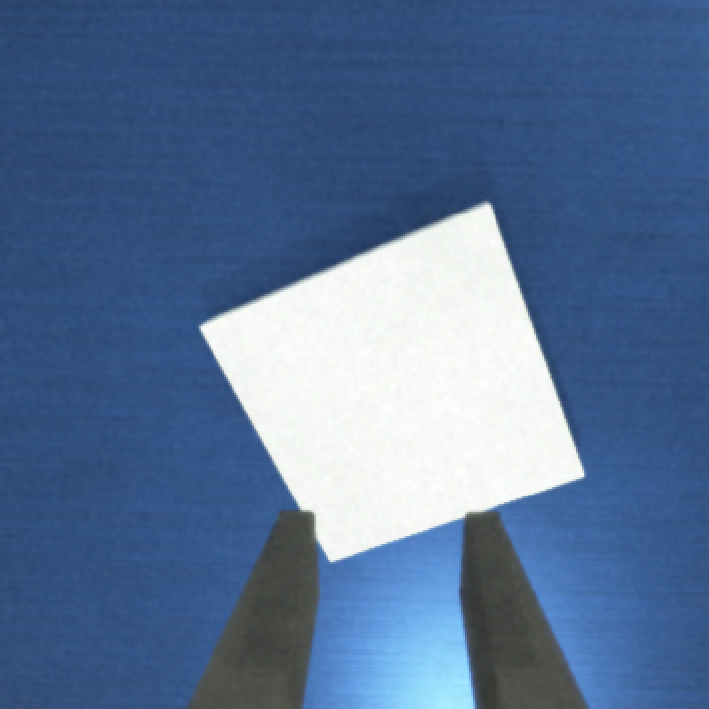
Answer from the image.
1. What depth does the camera see the tile near 400,386 at? No need to be exact.
Looks like 7 in.
2. For the spot at pixel 515,167 and the spot at pixel 624,505, whose distance to the camera is larger?
Farther: the spot at pixel 624,505
3. Could you estimate how far the spot at pixel 390,322 is from the camera? No need to be exact.
I'd say 7 in.
4. What depth would a depth sensor at the camera report for the spot at pixel 626,455? No need to be exact.
7 in from the camera.
5. How far is the spot at pixel 624,505 to the spot at pixel 390,322? No need to be exact.
Estimated: 4 in.
